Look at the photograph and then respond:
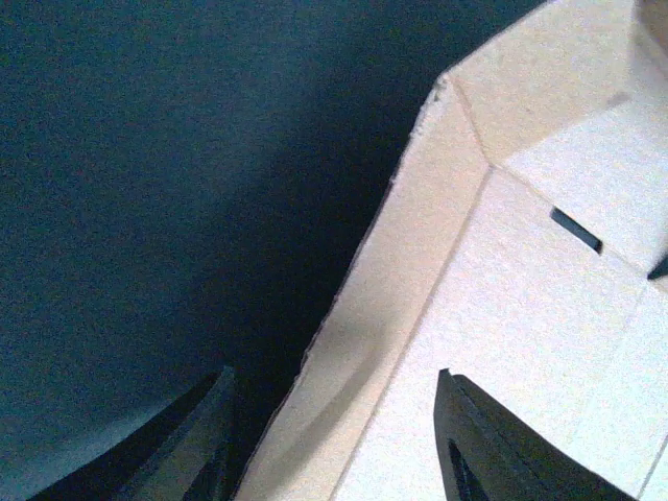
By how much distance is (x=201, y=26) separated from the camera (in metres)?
0.10

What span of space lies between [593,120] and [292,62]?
0.10m

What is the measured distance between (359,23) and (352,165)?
3.8 cm

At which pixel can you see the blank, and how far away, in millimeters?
(522, 261), 137 millimeters

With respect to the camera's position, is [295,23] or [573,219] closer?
[295,23]

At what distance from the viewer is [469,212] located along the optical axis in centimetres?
12.7

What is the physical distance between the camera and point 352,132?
113 millimetres

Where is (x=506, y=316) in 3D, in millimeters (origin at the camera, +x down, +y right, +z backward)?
(22, 58, -139)

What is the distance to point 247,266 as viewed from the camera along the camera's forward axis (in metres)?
0.11

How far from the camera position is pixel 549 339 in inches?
5.79

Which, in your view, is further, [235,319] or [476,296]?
[476,296]

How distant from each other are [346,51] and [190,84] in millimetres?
41

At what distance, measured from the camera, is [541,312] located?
0.14 meters

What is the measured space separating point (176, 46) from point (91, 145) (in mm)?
31

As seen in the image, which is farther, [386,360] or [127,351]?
[386,360]

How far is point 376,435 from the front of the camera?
130mm

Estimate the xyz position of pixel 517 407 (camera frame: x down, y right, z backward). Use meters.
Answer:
(0.056, 0.065, -0.147)

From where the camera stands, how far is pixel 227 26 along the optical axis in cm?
9.9
